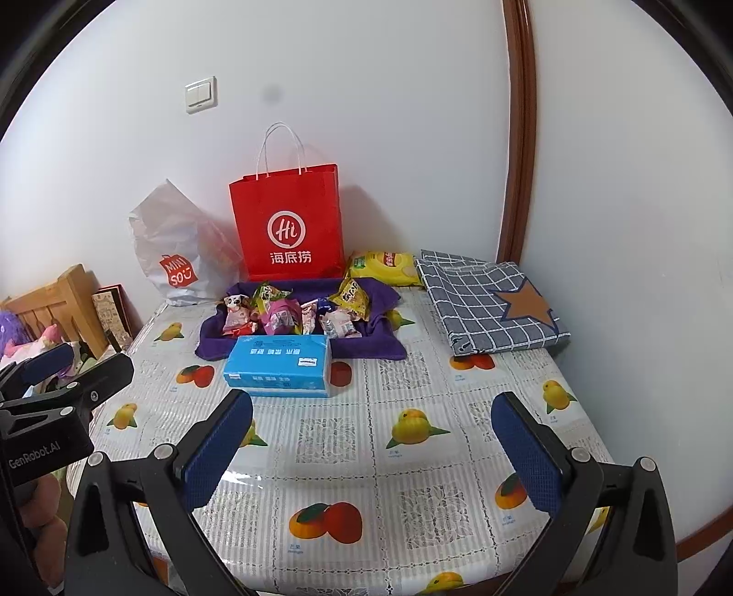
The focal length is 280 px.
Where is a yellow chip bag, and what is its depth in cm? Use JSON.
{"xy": [352, 299], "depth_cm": 51.9}
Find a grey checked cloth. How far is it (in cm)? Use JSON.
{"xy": [462, 286], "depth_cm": 61.8}
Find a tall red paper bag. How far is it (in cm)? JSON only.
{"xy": [286, 212], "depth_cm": 53.4}
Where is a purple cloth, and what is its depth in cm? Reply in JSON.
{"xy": [378, 342], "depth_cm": 45.8}
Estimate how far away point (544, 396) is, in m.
0.38
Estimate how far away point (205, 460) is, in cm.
6.7
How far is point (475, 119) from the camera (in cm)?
55.3
